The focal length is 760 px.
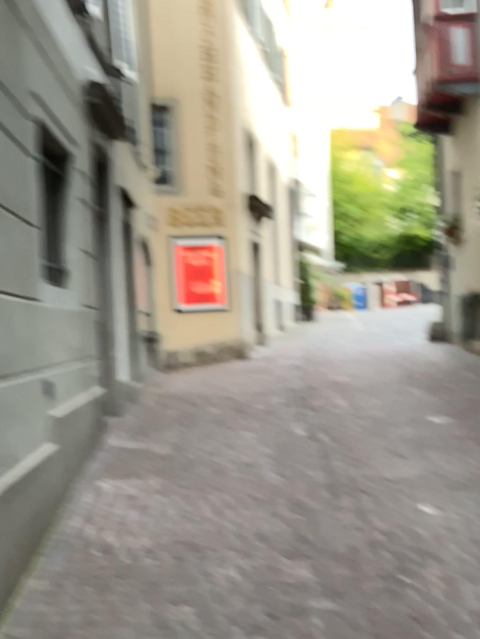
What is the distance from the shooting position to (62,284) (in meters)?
4.95

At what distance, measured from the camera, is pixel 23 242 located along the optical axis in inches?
157

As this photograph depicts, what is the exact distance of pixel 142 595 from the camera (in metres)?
3.32

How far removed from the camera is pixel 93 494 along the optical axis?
4847 mm

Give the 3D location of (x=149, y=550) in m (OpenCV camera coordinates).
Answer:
(-0.47, 1.20, 3.87)

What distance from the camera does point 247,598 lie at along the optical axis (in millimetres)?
3248

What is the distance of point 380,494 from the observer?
15.4 ft

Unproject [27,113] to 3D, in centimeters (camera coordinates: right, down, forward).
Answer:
(-116, -112, 423)

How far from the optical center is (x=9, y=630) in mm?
2993

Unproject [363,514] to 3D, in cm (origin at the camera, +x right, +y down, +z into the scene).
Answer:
(72, 114, 431)

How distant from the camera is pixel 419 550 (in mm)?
3721

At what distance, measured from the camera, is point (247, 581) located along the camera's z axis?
344 centimetres
